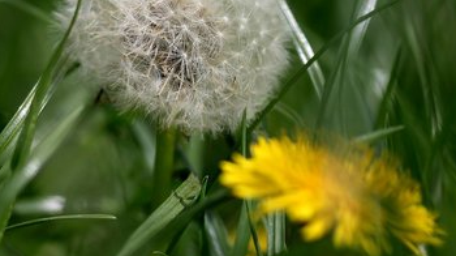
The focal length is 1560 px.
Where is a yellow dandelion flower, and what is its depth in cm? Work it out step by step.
Position in the image: (335, 193)
Edges: (223, 162), (442, 233)
Span in the image = √((442 - 223)² + (233 - 162)²) = 230 px
True span ≈ 3.6 cm
Distance = focal length · true span / span in the image = 1560 · 3.6 / 230 = 24.4 cm
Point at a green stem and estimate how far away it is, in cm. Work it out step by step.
Position in the image: (163, 165)
Edges: (154, 208), (168, 128)
Span in the image = √((168 - 154)² + (208 - 128)²) = 81 px
True span ≈ 1.5 cm
Distance = focal length · true span / span in the image = 1560 · 1.5 / 81 = 28.9 cm
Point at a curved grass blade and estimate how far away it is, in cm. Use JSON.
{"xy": [61, 46], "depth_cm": 27.7}
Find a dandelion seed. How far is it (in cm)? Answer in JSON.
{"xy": [180, 32], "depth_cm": 28.1}
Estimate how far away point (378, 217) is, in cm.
24.6
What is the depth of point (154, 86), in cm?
27.9
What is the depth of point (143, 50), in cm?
28.0
